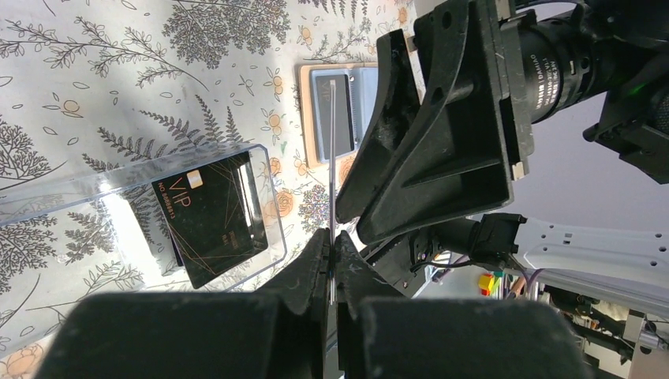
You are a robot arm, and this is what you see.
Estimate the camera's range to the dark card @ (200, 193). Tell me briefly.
The dark card @ (200, 193) is at a depth of 23.1 centimetres.
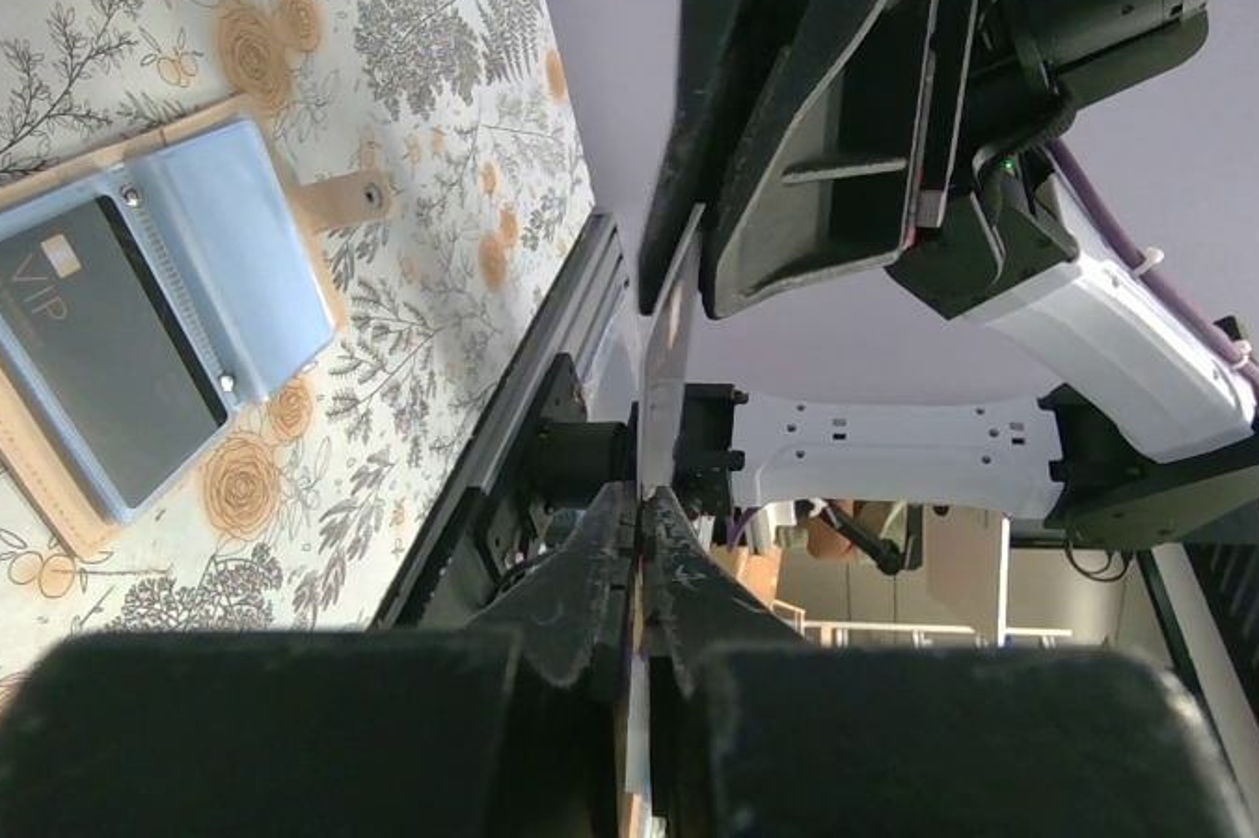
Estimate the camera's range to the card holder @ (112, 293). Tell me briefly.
The card holder @ (112, 293) is at a depth of 24.8 centimetres.
